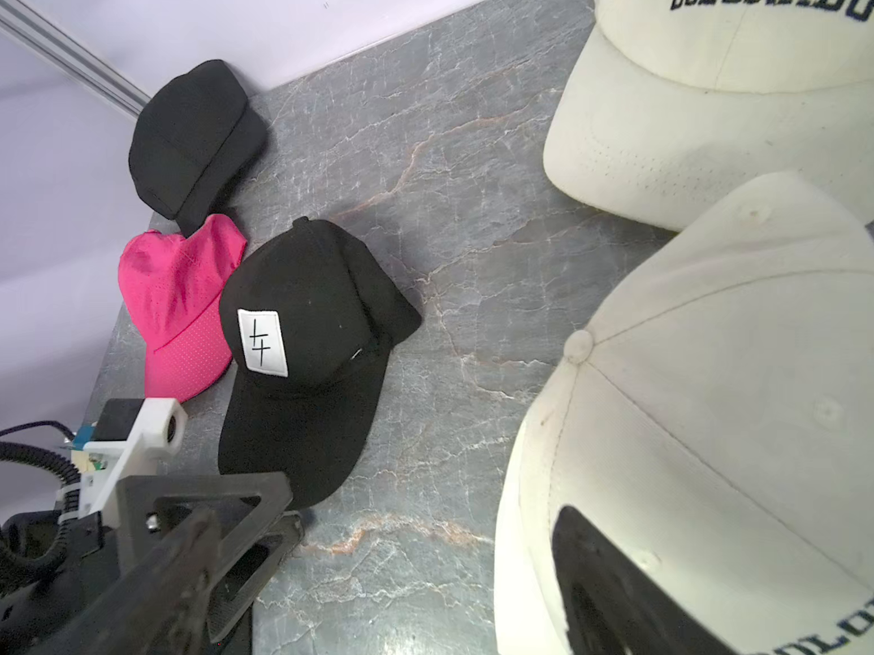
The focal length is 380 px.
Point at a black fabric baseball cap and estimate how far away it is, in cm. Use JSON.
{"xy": [316, 316], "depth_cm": 27.6}
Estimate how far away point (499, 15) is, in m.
0.328
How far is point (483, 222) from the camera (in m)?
0.282
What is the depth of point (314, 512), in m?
0.295
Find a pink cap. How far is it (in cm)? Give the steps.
Position in the image: (173, 269)
Edge pixels: (175, 234), (211, 384)
Apparent size = √((211 − 175)² + (384 − 234)²) = 154 px
Real size ≈ 15.6 cm
Distance = focal length × real size ÷ apparent size = 380 × 15.6 ÷ 154 = 38.5 cm
